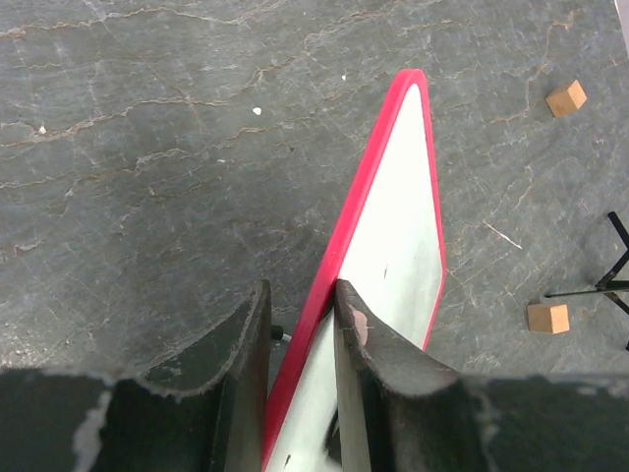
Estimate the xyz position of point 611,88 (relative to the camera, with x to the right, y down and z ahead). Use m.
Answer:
(0.436, -0.216, 0.626)

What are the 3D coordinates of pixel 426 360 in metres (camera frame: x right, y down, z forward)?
(0.021, 0.024, 0.082)

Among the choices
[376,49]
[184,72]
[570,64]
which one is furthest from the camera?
[570,64]

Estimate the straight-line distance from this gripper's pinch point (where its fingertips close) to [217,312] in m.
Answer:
0.193

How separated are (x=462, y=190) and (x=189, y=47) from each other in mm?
304

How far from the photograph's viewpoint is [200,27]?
0.339 meters

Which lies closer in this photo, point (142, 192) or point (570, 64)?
point (142, 192)

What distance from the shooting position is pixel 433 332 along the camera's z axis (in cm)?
42.3

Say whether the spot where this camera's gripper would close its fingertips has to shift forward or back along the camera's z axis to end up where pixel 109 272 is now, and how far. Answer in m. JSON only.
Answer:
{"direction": "forward", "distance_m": 0.142}

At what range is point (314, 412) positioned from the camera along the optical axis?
5.95 inches

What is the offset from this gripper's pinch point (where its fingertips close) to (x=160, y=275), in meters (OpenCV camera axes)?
(-0.108, 0.010, 0.158)

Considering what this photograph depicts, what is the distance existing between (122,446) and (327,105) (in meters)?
0.381

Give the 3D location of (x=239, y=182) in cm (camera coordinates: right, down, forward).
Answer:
(-6.1, -4.3, 34.2)

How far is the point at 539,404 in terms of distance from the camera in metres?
0.032

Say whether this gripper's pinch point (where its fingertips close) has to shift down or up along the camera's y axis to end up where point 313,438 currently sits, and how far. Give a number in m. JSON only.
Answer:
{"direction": "down", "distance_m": 0.056}

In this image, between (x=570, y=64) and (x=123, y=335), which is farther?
(x=570, y=64)

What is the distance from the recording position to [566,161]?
555mm

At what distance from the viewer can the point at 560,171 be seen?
54.7 centimetres

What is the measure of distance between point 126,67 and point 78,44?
0.033m

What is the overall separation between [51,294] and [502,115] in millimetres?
490

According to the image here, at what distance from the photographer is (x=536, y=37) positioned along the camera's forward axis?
55.0cm

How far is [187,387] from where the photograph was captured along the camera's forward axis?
65 mm

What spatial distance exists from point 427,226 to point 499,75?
34.2 centimetres

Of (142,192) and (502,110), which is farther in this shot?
(502,110)

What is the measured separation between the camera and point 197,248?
0.321m

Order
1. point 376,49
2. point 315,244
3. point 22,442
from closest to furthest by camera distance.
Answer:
point 22,442
point 315,244
point 376,49

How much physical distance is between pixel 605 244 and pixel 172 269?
56.8cm
